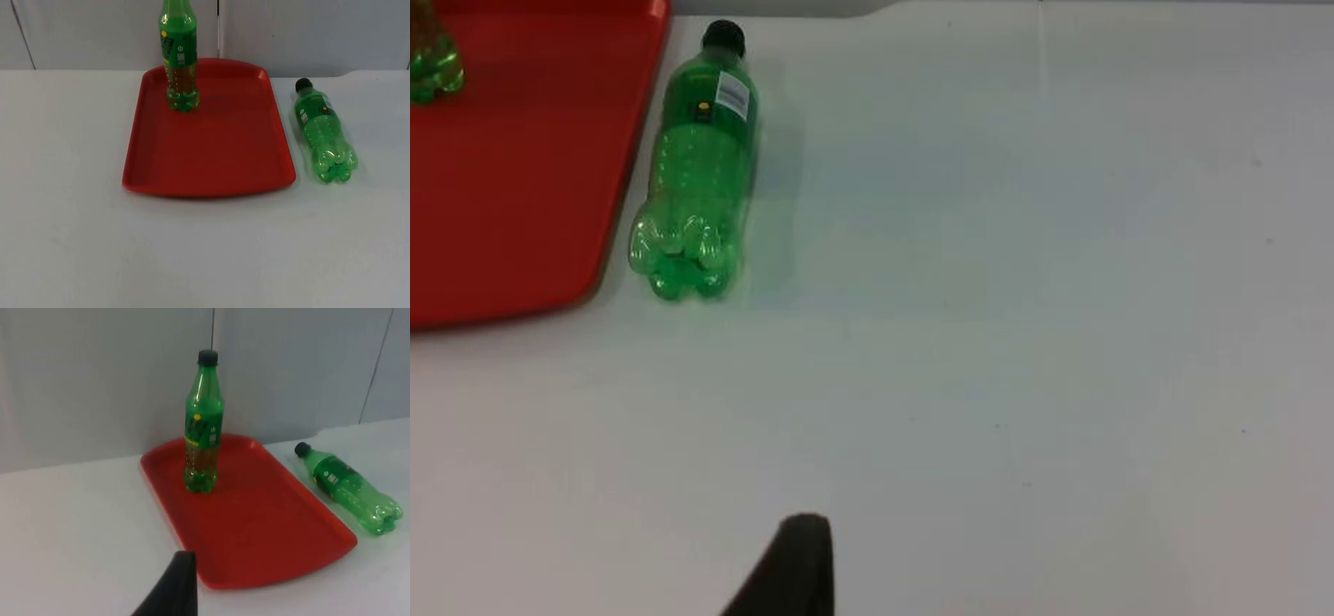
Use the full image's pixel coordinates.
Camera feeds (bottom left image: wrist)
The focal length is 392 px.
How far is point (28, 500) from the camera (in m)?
0.63
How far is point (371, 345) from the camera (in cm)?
80.8
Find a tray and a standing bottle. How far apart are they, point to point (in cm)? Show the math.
Tray: pixel (268, 526), depth ≈ 62.0 cm
Standing bottle: pixel (203, 430), depth ≈ 60.0 cm
Offset across the image ≈ 18.2 cm
Depth offset = 62.0 − 60.0 = 2.0 cm
Straight-line distance = √(offset across the image² + depth offset²) = √(18.2² + 2.0²) = 18.3 cm
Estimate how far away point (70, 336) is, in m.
0.59
